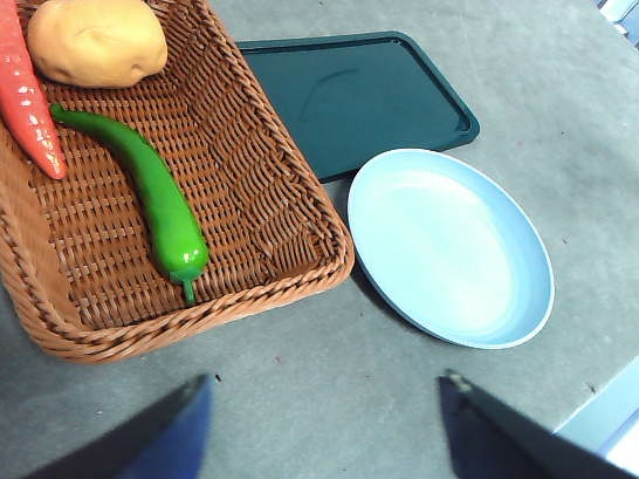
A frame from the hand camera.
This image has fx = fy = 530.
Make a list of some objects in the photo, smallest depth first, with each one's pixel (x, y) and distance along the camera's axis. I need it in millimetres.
- green chili pepper: [180, 248]; 317 mm
- yellow potato: [87, 43]; 346 mm
- light blue plate: [441, 241]; 471 mm
- dark green tray: [345, 101]; 513 mm

